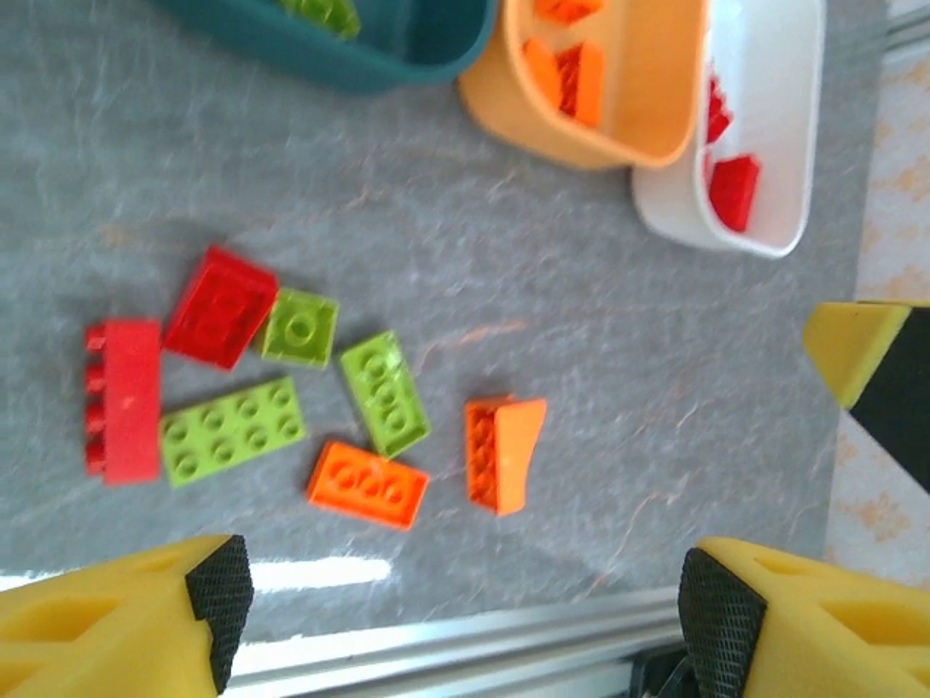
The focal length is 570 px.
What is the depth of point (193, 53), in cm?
25.4
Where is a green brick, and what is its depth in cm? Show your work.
Position in the image: (218, 435)
Edges: (220, 399), (241, 461)
Size in the image = √((241 - 220)² + (461 - 399)²) = 65 px
Actual size ≈ 3.1 cm
Distance from the camera = focal length × actual size / size in the image = 570 × 3.1 / 65 = 27.2 cm
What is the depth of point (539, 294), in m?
0.386
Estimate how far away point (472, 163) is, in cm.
34.7
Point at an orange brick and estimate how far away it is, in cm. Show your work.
Position in the image: (356, 483)
Edges: (357, 515), (377, 457)
Size in the image = √((377 - 357)² + (515 - 457)²) = 61 px
Actual size ≈ 3.2 cm
Distance from the camera = focal length × actual size / size in the image = 570 × 3.2 / 61 = 29.9 cm
